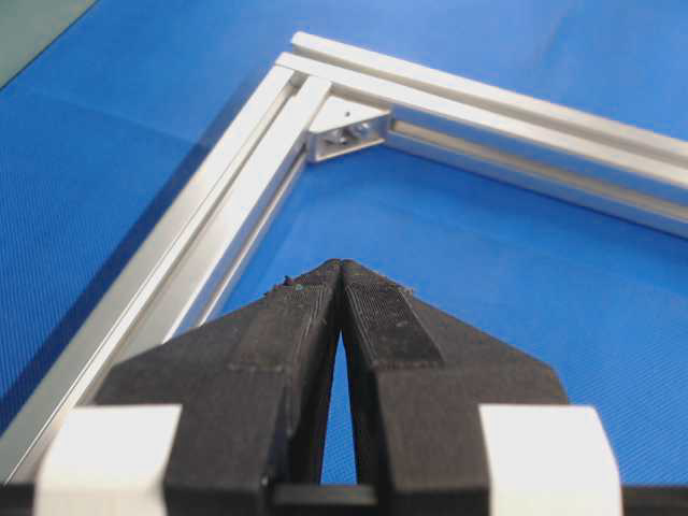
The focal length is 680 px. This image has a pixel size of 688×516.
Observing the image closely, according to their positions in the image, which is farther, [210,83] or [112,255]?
[210,83]

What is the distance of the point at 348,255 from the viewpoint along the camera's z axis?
282 mm

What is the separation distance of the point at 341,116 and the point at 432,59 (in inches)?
3.49

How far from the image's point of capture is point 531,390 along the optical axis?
72mm

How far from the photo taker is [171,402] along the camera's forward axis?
0.071 meters

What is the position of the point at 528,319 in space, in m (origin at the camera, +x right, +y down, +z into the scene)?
(0.077, 0.026, 0.268)

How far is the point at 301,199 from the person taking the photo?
301 mm

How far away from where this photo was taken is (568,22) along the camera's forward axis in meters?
0.394

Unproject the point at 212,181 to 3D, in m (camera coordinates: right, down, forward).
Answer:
(-0.048, -0.029, 0.274)

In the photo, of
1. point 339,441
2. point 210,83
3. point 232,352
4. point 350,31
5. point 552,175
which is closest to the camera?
point 232,352

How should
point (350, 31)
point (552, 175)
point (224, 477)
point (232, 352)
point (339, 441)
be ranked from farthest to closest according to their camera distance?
point (350, 31)
point (552, 175)
point (339, 441)
point (232, 352)
point (224, 477)

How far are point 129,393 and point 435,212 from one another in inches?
9.42

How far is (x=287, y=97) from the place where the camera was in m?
0.316

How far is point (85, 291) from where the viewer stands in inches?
10.47

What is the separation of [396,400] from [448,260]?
0.217 metres

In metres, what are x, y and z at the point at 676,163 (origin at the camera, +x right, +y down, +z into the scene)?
(0.149, -0.039, 0.294)

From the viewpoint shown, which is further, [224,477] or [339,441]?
[339,441]

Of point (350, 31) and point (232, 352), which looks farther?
point (350, 31)

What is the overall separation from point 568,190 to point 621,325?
2.56 inches

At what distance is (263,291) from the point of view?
269mm

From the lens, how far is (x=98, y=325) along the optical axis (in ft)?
0.755

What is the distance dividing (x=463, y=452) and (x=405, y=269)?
0.216 meters
